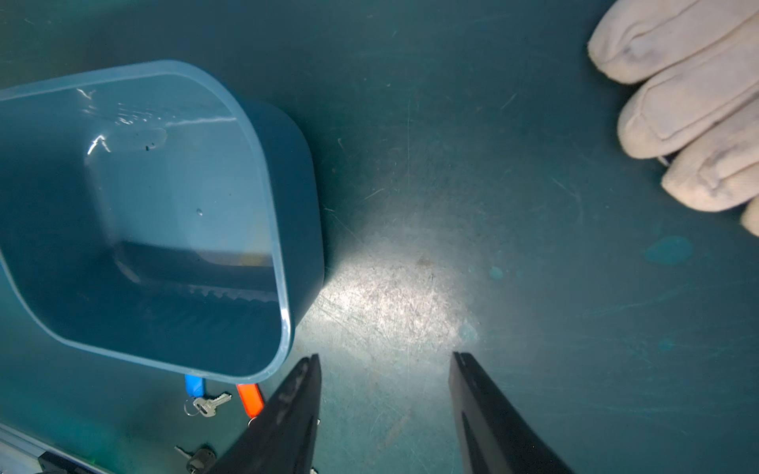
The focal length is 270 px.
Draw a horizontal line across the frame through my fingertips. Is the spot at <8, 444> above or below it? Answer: below
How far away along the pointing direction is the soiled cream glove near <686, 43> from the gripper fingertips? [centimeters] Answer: 7.3 cm
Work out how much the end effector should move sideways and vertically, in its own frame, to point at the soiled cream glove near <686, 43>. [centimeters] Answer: right 12.6 cm, then up 10.3 cm
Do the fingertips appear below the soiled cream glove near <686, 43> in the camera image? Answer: yes
